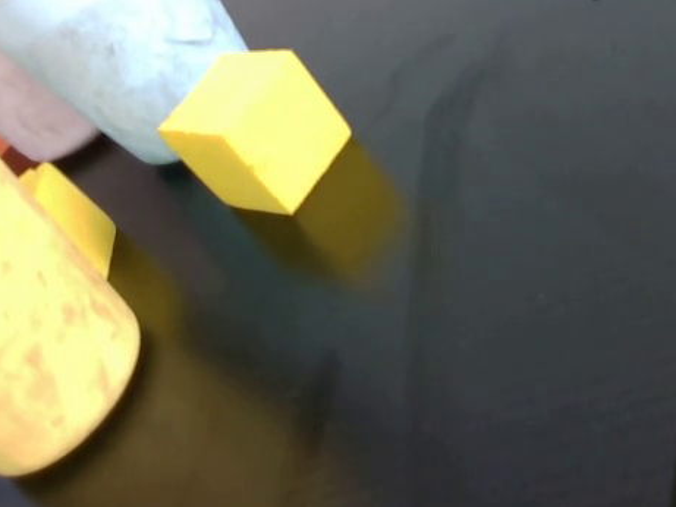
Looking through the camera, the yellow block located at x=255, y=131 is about 8.9 in away.
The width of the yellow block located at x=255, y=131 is 1.7 in.
